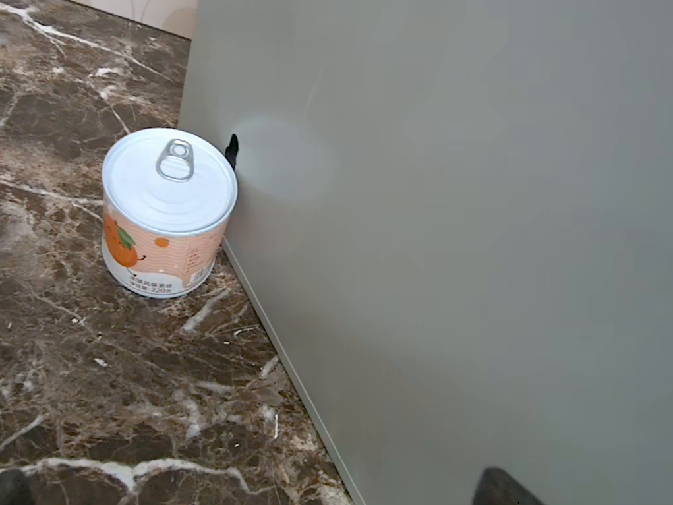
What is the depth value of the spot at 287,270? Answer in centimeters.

The spot at 287,270 sits about 23.9 centimeters away.

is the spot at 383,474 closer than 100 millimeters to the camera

No.

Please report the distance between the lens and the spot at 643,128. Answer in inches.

I'd say 4.6 inches.

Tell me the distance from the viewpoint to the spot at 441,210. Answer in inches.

The spot at 441,210 sits about 6.3 inches away.

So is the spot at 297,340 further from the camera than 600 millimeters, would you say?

No.

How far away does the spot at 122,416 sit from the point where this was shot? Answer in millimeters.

The camera is 214 millimeters from the spot at 122,416.

